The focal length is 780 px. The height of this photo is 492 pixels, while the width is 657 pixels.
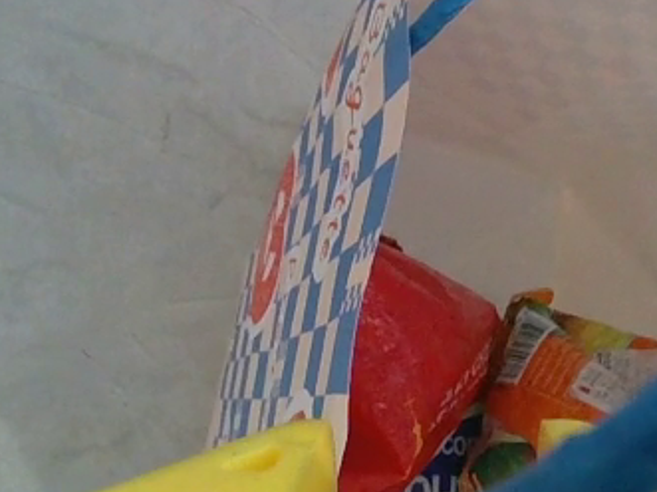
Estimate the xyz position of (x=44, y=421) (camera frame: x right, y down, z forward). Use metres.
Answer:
(-0.117, 0.072, 0.350)

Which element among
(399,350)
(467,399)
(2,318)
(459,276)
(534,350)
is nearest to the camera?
(399,350)

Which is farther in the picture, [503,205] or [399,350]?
[503,205]

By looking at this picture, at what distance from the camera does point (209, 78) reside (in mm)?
394

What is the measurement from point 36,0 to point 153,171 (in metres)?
0.098

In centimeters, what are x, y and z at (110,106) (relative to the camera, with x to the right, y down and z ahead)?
(-10.2, -6.6, 37.8)

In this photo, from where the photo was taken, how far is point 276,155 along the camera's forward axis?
1.299 feet

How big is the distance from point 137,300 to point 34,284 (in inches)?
1.69

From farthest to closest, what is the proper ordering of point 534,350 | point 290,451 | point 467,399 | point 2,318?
point 2,318, point 534,350, point 467,399, point 290,451

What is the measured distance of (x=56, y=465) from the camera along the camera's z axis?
0.349 meters

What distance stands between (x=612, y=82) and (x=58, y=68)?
0.253 meters

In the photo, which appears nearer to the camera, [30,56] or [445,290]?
[445,290]

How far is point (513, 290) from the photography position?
16.51 inches

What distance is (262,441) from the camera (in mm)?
87

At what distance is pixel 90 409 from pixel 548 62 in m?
0.240

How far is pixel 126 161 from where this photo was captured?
37.6 centimetres

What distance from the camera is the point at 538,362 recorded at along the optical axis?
1.042ft

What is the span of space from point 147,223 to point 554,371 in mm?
195

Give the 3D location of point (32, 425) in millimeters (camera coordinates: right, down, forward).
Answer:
(-121, 73, 349)

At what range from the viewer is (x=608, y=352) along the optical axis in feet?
1.034

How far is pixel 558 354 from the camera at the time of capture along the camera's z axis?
0.316 meters

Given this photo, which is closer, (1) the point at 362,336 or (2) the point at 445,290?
(1) the point at 362,336

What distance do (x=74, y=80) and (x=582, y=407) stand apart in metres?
0.269
